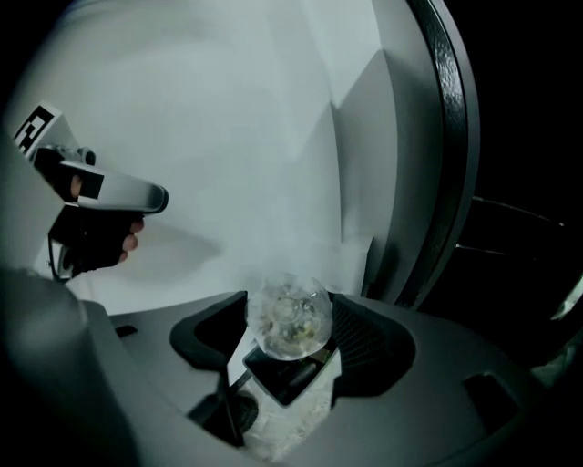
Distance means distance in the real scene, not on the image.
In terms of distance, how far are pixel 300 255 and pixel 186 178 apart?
47.2cm

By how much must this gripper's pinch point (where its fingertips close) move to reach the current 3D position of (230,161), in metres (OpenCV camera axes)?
(-0.128, -0.200, 0.168)

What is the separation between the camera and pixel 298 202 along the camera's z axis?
19.60 inches

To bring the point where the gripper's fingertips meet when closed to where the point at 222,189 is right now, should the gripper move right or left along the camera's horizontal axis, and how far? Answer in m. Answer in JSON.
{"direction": "left", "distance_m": 0.140}

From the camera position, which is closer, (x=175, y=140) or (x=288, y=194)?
(x=175, y=140)

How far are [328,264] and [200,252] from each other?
490 millimetres

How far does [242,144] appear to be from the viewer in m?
0.29

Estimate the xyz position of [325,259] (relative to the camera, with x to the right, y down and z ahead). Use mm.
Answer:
(151, 135, 573)

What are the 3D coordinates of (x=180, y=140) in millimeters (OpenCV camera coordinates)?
(-199, -158, 184)

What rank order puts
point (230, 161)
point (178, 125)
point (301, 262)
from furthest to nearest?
1. point (301, 262)
2. point (230, 161)
3. point (178, 125)

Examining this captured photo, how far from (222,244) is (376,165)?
49.4cm

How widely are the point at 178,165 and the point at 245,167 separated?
0.496ft

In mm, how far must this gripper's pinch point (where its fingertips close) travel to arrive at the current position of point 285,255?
384

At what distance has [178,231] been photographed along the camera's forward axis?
21.6cm

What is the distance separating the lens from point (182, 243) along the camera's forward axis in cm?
22.6

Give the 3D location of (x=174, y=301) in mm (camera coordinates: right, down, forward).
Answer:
(-242, 153, 215)

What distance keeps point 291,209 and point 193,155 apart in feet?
1.09

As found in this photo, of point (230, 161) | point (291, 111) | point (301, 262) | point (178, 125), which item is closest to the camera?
point (178, 125)

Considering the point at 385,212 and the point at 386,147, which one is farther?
the point at 385,212

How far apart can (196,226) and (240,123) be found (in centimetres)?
25.5

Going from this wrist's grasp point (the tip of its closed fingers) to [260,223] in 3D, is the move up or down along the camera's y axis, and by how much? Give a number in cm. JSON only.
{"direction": "up", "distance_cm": 6.5}

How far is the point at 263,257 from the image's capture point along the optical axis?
40.4 cm

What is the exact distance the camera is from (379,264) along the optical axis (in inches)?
20.60

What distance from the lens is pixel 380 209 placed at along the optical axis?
42.9 cm

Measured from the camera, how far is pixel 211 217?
26.7 cm

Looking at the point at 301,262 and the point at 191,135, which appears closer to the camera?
the point at 191,135

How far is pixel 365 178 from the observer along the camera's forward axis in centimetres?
41.0
